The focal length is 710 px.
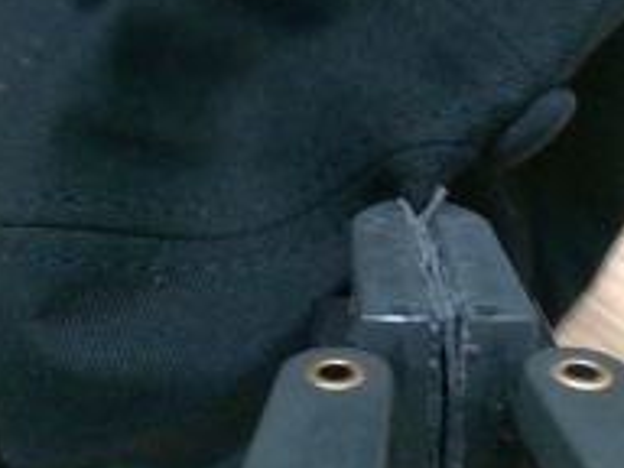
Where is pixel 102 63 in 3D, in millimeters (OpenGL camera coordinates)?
(-40, 33, -138)

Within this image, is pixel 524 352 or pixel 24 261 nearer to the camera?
pixel 524 352

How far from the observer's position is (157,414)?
5.02 inches

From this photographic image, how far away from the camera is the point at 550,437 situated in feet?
0.207

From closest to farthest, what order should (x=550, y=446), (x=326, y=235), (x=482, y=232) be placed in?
(x=550, y=446), (x=482, y=232), (x=326, y=235)

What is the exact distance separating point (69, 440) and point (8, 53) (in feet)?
0.252

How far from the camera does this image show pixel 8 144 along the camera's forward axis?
0.138 m

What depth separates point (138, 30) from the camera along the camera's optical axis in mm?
137

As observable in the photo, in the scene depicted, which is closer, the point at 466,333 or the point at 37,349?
the point at 466,333

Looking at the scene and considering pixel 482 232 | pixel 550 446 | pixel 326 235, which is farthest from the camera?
pixel 326 235

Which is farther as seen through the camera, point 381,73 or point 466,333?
point 381,73

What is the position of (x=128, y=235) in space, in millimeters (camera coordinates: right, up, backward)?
(-35, 0, -139)

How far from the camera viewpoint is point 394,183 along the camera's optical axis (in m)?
0.122

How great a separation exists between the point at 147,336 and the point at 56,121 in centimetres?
4.5

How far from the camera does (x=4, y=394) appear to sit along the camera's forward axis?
13.7 cm

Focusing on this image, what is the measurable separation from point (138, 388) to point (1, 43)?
0.076 m

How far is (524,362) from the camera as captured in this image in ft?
0.237

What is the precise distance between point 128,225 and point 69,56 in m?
0.035

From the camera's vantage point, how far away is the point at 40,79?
14.0 cm

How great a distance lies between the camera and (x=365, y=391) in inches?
2.67

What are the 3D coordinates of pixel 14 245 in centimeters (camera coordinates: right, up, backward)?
(-5.5, -0.2, -13.5)

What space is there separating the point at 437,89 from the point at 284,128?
3.1 cm

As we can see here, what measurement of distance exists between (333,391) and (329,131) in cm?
7.5
